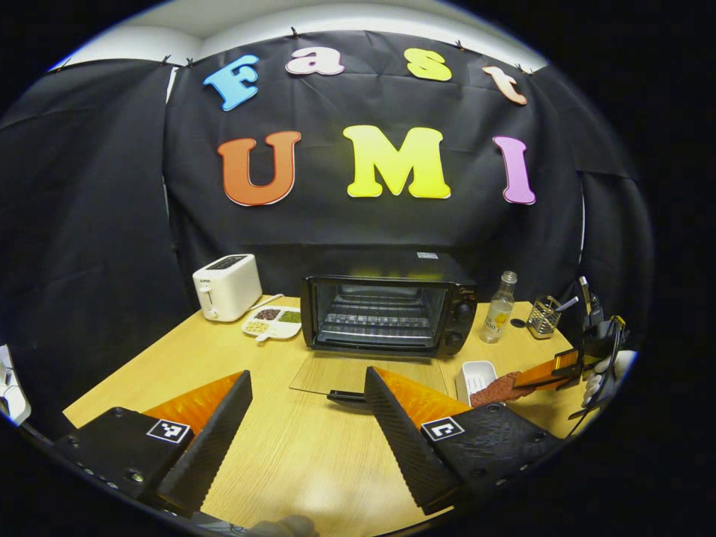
The small white tray near [476, 375] or the white toaster near [227, 286], farther from camera? -> It's the white toaster.
The divided snack plate near [273, 321] or pixel [224, 249], farther from camera? -> It's pixel [224, 249].
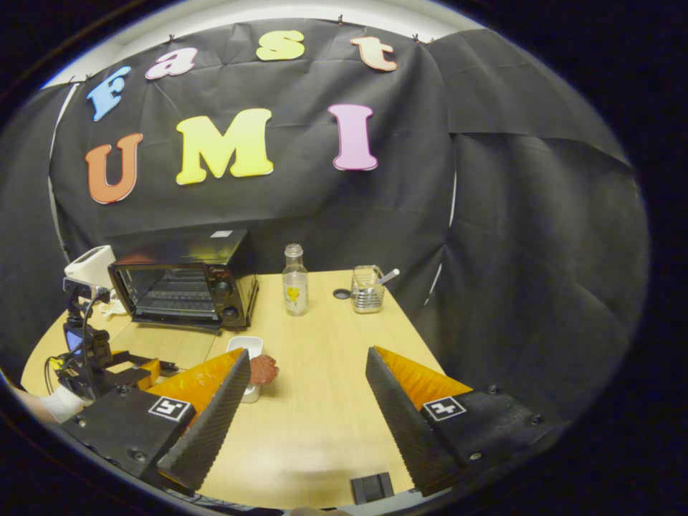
The oven near [182, 287] or the meat near [263, 369], farther from camera? -> It's the oven.
Pixel [349, 338] or pixel [484, 352], farther from camera? -> It's pixel [484, 352].
